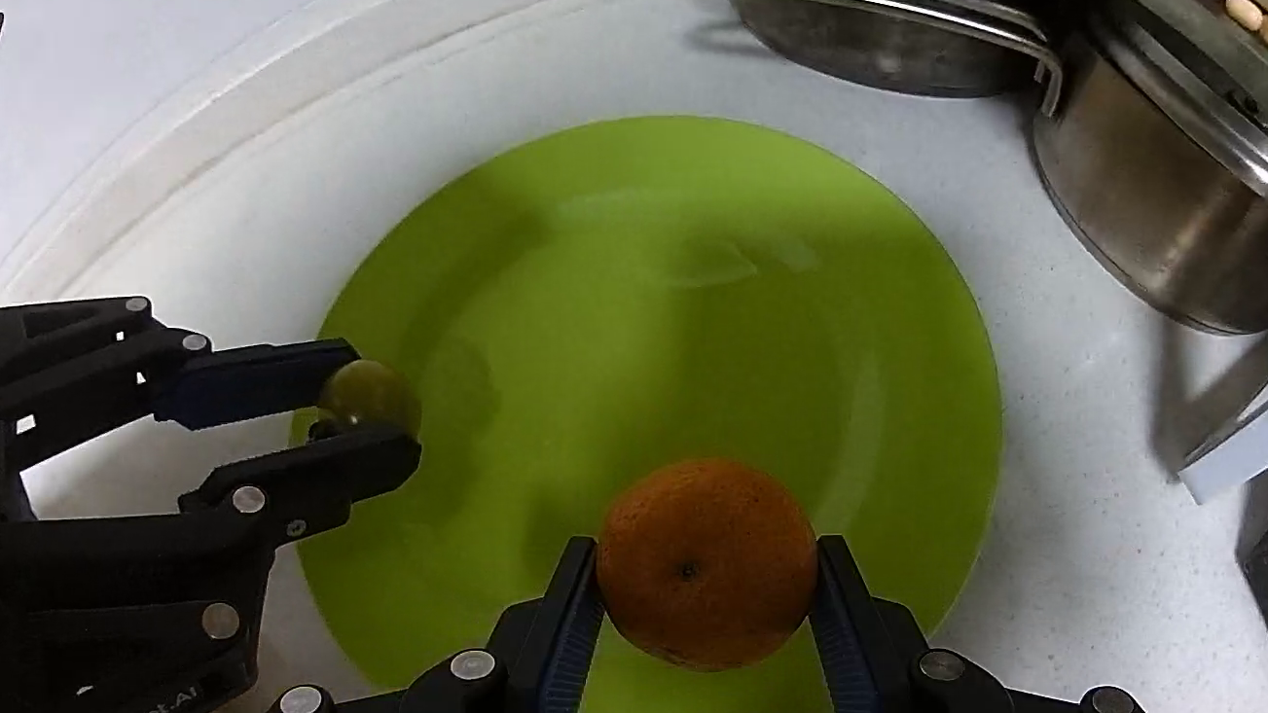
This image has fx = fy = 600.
Q1. How wide is the orange where the fingers would close on it?
A1. Roughly 39 millimeters

